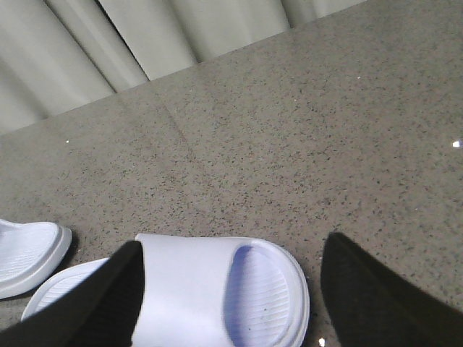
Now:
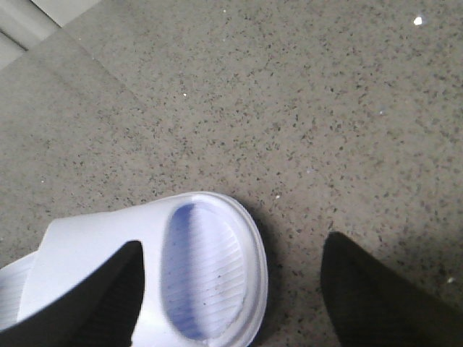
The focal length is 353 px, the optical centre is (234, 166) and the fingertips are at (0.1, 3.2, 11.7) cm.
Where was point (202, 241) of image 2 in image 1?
[253, 278]
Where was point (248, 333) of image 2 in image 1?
out of view
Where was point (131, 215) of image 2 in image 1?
[203, 244]
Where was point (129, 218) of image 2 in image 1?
[201, 246]
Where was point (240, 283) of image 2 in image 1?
[284, 316]
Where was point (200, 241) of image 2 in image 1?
[251, 279]
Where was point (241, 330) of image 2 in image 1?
out of view
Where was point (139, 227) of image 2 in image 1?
[210, 254]
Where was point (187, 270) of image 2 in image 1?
[237, 300]
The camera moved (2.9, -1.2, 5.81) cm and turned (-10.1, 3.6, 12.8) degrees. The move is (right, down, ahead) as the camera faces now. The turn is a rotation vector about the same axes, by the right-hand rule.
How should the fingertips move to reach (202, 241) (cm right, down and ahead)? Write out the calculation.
In image 1: (253, 278)
Lens distortion: small
With the camera's turn undone = (253, 278) rotated by (10.1, -3.6, -12.8) degrees = (247, 209)
Disparity in x = 247 - 202 = 45 px
Pixels from centre = 247 - 234 = 13 px
Depth = (focal length × move right - pixels from centre × move ahead) / disparity = (353 × 2.9 - 13 × 5.81) / 45 = (1023.7 - 75.53) / 45 = 948.17 / 45 = 21.1 cm
Right of the camera = (x - centre x) × depth / focal length = (202 - 234) × 21.1 / 353 = -1.9 cm
Down from the camera = (y - centre y) × depth / focal length = (241 - 166) × 21.1 / 353 = 4.5 cm
Offset = (right, down, depth) - fingertips = (-1.9, 4.5, 21.1) - (0.1, 3.2, 11.7) = (-2.0, 1.3, 9.4) cm
Between the fingers? no
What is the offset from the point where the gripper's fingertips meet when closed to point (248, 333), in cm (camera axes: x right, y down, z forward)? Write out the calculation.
In image 1: out of view, so can't triangulate
Depth ≈ 16.4 cm
Right of the camera = (x - centre x) × depth / focal length = (248 - 234) × 16.4 / 353 = 0.7 cm
Down from the camera = (y - centre y) × depth / focal length = (333 - 166) × 16.4 / 353 = 7.8 cm
Offset = (right, down, depth) - fingertips = (0.7, 7.8, 16.4) - (0.1, 3.2, 11.7) = (0.6, 4.6, 4.7) cm
Between the fingers? no
